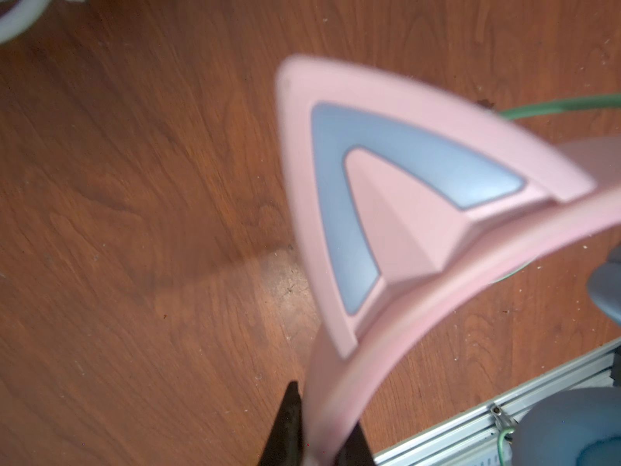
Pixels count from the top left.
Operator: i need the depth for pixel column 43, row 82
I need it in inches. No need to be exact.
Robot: 6 in
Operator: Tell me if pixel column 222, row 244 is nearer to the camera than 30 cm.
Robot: yes
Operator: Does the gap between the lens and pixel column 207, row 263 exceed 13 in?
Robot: no
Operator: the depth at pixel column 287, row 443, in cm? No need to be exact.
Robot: 7 cm
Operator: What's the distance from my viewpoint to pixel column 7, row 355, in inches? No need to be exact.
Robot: 7 in
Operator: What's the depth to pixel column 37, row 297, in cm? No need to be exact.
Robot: 17 cm
